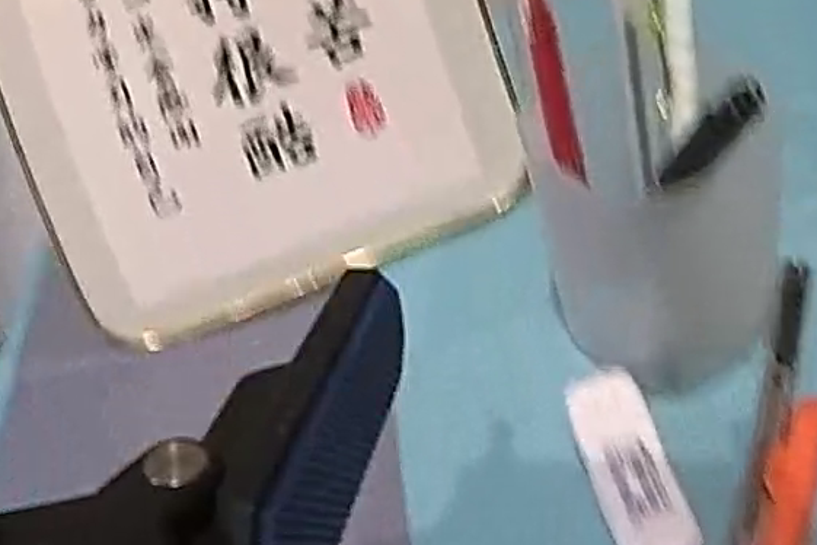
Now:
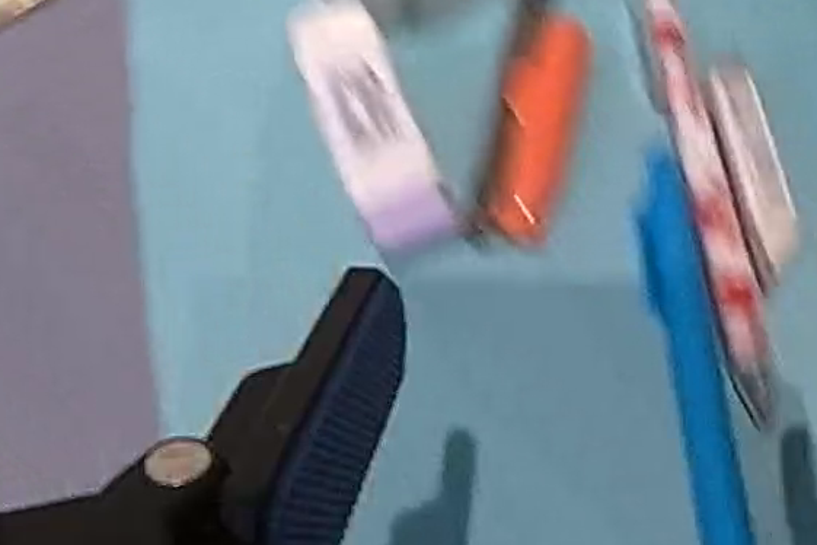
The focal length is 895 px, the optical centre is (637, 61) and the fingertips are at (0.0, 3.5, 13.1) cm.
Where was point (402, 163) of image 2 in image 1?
[672, 533]
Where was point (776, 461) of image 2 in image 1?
out of view
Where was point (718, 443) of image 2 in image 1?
out of view
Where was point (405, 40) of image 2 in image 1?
[667, 407]
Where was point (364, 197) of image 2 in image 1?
out of view
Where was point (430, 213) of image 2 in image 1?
out of view
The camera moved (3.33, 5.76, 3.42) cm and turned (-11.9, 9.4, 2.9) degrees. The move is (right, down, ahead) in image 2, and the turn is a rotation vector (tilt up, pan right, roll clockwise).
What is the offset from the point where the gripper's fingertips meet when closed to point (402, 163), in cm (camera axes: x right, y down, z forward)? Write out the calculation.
Same point in image 1: (672, 533)
Lens distortion: too large to triangulate
Depth ~ 21.0 cm
Right of the camera ~ -5.7 cm
Down from the camera ~ 2.5 cm
Offset = (right, down, depth) - fingertips = (-5.7, 2.5, 21.0) - (0.0, 3.5, 13.1) = (-5.7, -1.0, 7.9) cm
Is that point where the fingertips would close? no
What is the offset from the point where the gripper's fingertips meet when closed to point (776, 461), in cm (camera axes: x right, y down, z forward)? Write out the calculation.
Same point in image 1: out of view, so can't triangulate
Depth ~ 17.3 cm
Right of the camera ~ 2.9 cm
Down from the camera ~ 8.4 cm
Offset = (right, down, depth) - fingertips = (2.9, 8.4, 17.3) - (0.0, 3.5, 13.1) = (2.9, 4.9, 4.2) cm
Is that point where the fingertips would close? no
